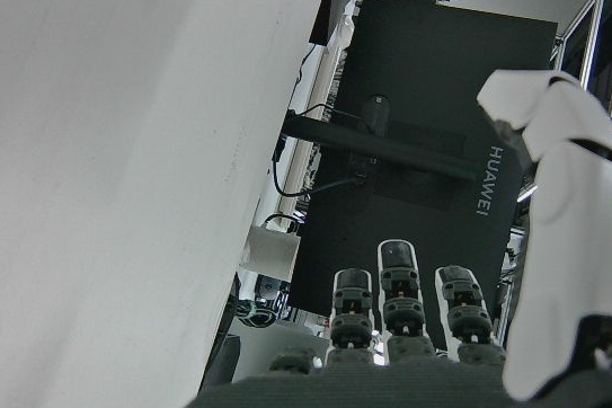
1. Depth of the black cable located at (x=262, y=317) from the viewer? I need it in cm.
About 75.8 centimeters
